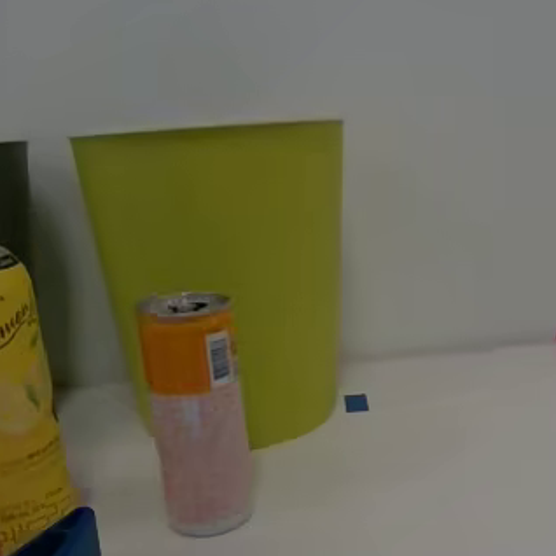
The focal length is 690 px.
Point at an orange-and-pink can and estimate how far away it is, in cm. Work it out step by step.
Pixel: (191, 368)
Opposite edges: (182, 292), (211, 534)
Size in pixels = sqrt((211 - 182)**2 + (534 - 292)**2) = 244 px
Physical size ~ 14.0 cm
Distance = focal length * physical size / size in pixels = 690 * 14.0 / 244 = 39.6 cm
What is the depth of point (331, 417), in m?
0.548
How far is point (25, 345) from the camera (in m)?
0.362
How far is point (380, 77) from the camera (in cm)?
60.0
